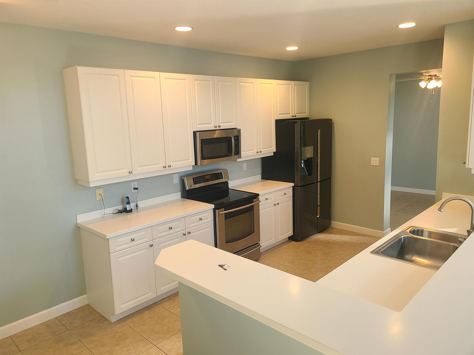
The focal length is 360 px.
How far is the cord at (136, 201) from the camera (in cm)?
407.3
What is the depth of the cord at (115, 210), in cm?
386.3
